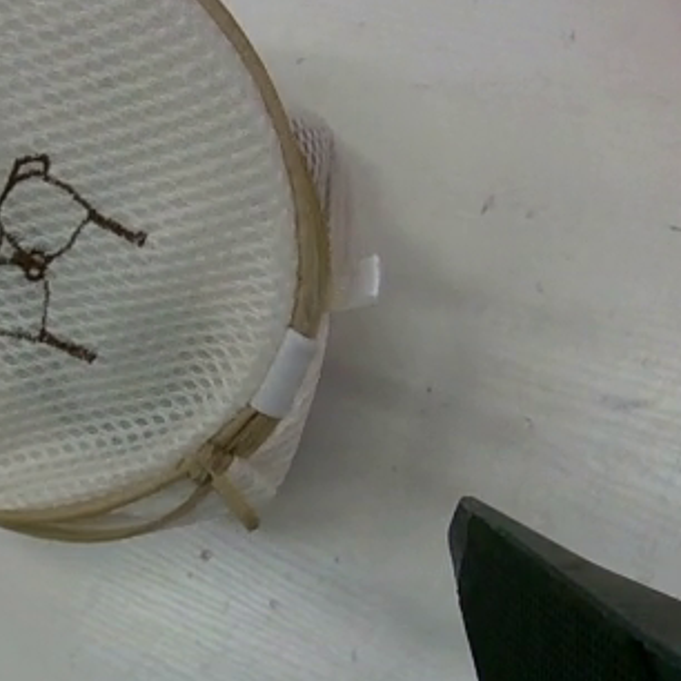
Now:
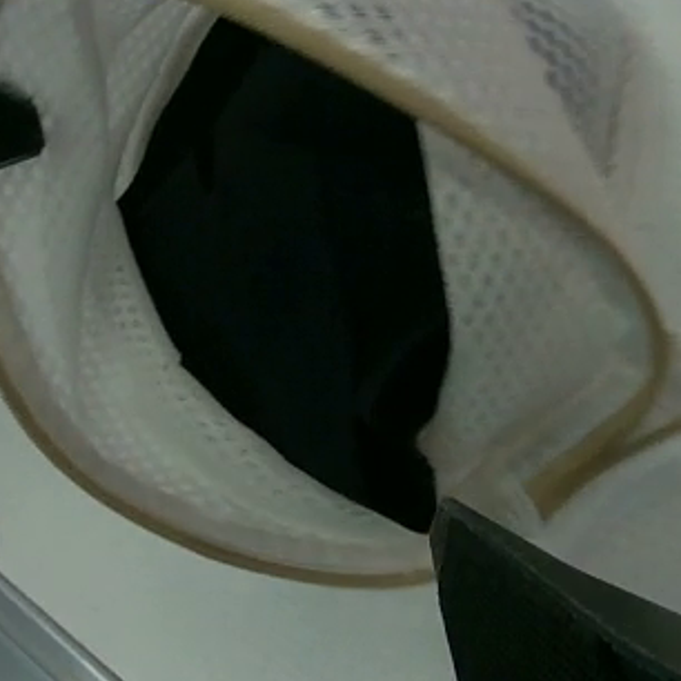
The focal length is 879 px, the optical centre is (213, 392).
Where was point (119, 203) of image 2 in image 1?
moved
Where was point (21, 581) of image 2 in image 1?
out of view
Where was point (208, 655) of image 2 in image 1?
out of view
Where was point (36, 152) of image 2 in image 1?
moved
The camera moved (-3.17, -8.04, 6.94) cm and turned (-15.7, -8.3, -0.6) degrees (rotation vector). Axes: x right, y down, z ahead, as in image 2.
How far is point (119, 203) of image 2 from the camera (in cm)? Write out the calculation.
Match in image 1: it moved, so can't triangulate
Depth ~ 22.9 cm
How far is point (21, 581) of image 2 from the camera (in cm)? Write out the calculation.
Match in image 1: out of view, so can't triangulate
Depth ~ 36.3 cm
